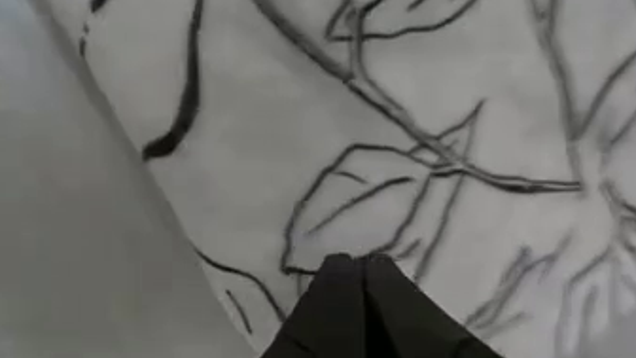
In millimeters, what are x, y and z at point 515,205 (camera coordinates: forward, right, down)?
(144, 46, 6)

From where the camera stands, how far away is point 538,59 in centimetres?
13.7

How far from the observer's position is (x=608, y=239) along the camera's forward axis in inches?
6.27

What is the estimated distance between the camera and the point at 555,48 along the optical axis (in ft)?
0.453

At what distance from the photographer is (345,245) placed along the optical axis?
4.89 inches

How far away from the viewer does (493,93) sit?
0.439 ft

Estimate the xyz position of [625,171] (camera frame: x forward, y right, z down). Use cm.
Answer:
(15.7, 7.7, -0.2)

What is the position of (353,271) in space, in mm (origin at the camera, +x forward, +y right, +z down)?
(97, 5, 15)

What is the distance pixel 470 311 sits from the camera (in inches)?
5.63

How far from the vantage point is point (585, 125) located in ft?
0.485

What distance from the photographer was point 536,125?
0.464 ft

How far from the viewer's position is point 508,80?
13.5 centimetres
